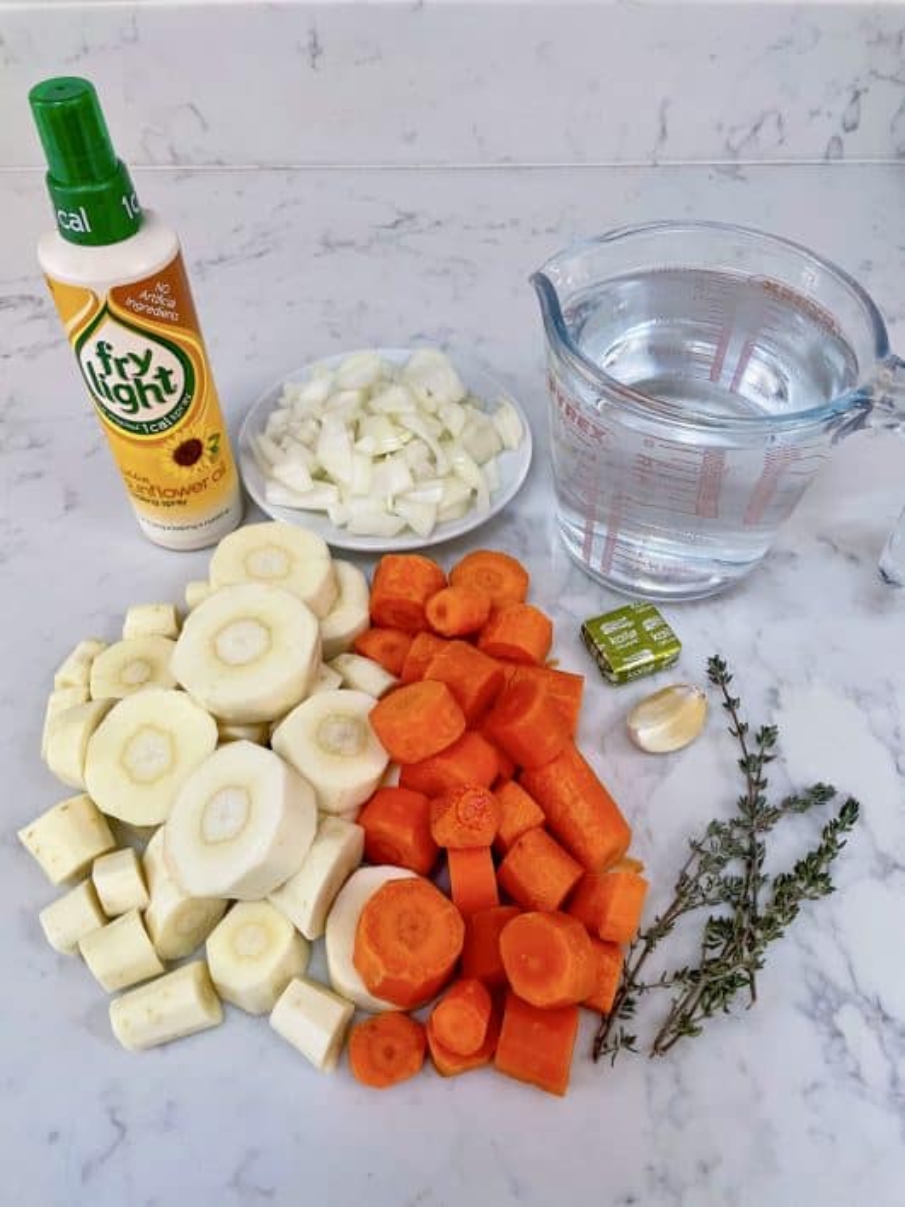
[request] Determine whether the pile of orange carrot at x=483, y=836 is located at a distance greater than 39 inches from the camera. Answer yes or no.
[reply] No
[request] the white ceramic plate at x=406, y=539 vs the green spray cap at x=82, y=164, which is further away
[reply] the white ceramic plate
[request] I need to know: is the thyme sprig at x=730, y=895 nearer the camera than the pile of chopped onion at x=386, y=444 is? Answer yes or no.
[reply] Yes
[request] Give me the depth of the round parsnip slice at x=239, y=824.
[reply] 18.7 inches.
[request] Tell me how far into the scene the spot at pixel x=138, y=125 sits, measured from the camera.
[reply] I'd estimate 28.6 inches.
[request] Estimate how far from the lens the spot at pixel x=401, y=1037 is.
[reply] About 18.2 inches.
